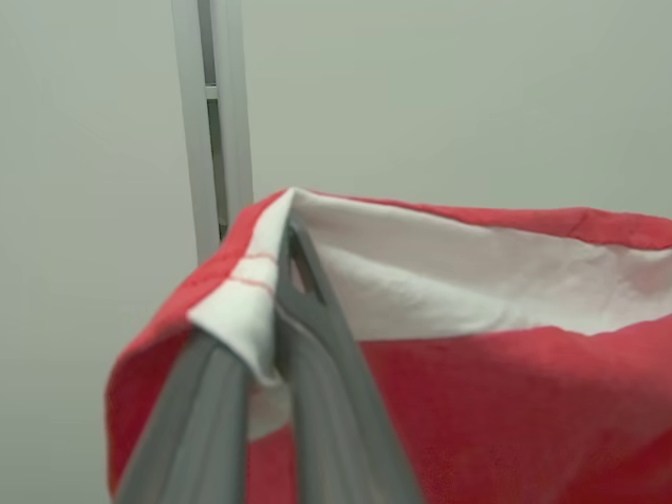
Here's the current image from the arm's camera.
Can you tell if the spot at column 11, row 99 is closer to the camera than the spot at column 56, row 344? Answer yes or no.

yes

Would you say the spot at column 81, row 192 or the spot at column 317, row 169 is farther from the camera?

the spot at column 317, row 169

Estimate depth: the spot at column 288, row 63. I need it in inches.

25.7 in

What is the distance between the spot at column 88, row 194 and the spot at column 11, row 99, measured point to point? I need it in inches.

5.3 in

